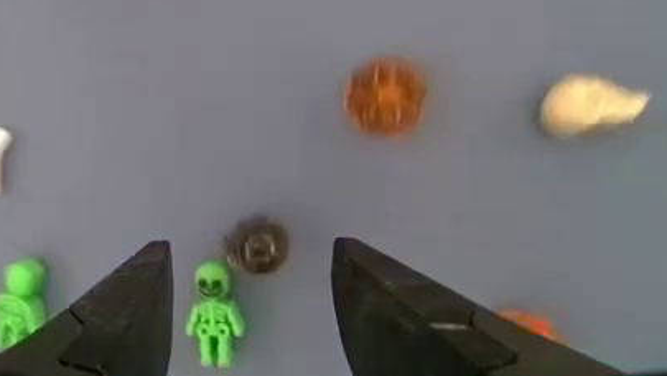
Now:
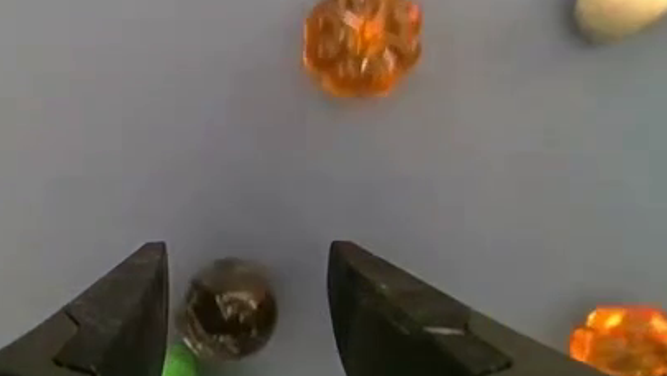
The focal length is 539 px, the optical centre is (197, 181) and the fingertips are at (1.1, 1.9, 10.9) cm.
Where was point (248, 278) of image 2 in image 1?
[274, 227]
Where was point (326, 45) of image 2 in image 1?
[361, 98]
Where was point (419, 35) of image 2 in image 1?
[422, 104]
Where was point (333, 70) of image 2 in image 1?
[361, 114]
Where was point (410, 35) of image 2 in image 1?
[417, 101]
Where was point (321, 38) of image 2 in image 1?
[358, 93]
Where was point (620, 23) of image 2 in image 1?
[562, 128]
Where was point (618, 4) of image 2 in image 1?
[562, 116]
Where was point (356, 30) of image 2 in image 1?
[381, 93]
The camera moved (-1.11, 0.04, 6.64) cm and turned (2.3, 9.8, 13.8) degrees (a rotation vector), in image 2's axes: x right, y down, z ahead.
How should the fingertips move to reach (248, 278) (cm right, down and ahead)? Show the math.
Same point in image 1: (274, 227)
Lens distortion: small
Without the rotation = (274, 227) rotated by (-2.3, -9.8, -13.8) degrees = (194, 240)
Shift in x = 194 − 248 = -54 px
Pixels from centre = 194 − 197 = -3 px
Depth = (focal length × move right − pixels from centre × move ahead) / shift = (539 × (-1.11) − (-3) × 6.64) / (-54) = (-598.29 − (-19.92)) / (-54) = -578.37 / (-54) = 10.7 cm
Right of the camera = (x − centre x) × depth / focal length = (248 − 197) × 10.7 / 539 = 1.0 cm
Down from the camera = (y − centre y) × depth / focal length = (278 − 181) × 10.7 / 539 = 1.9 cm
Offset = (right, down, depth) − fingertips = (1.0, 1.9, 10.7) − (1.1, 1.9, 10.9) = (-0.1, 0.0, -0.2) cm
Would the fingertips close on that exact spot? yes
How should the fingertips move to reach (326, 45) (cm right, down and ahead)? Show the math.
Same point in image 1: (361, 98)
Lens distortion: small
Without the rotation = (361, 98) rotated by (-2.3, -9.8, -13.8) degrees = (244, 98)
Shift in x = 244 − 326 = -82 px
Pixels from centre = 244 − 197 = 47 px
Depth = (focal length × move right − pixels from centre × move ahead) / shift = (539 × (-1.11) − 47 × 6.64) / (-82) = (-598.29 − 312.08) / (-82) = -910.37 / (-82) = 11.1 cm
Right of the camera = (x − centre x) × depth / focal length = (326 − 197) × 11.1 / 539 = 2.7 cm
Down from the camera = (y − centre y) × depth / focal length = (45 − 181) × 11.1 / 539 = -2.8 cm
Offset = (right, down, depth) − fingertips = (2.7, -2.8, 11.1) − (1.1, 1.9, 10.9) = (1.6, -4.7, 0.2) cm
Would the fingertips close on that exact spot? no
